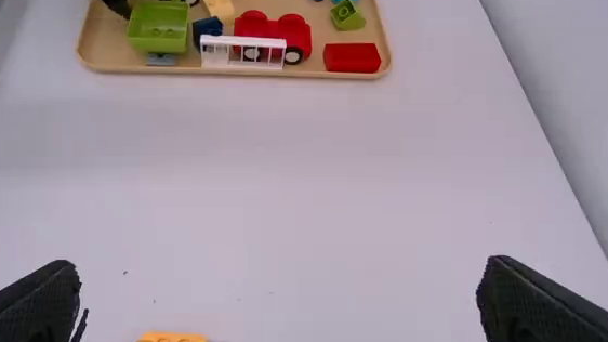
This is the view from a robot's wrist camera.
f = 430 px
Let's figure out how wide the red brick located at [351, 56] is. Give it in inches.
1.4 inches
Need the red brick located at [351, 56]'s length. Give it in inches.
2.7 inches
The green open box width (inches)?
2.6 inches
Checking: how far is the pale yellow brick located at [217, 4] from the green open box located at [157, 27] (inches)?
3.4 inches
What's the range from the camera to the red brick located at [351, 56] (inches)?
20.1 inches
